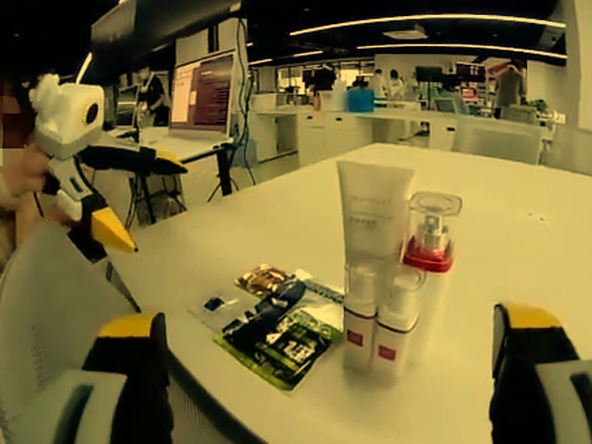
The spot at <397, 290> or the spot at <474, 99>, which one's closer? the spot at <397, 290>
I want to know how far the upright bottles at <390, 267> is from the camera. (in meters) about 0.20 meters
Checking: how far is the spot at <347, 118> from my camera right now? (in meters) about 2.71 meters
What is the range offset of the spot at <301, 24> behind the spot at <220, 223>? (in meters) about 3.83 meters
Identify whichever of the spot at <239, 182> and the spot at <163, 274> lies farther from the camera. the spot at <239, 182>
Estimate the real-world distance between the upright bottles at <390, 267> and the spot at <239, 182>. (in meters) about 3.17 meters
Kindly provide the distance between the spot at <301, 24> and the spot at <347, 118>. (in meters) about 3.15 meters
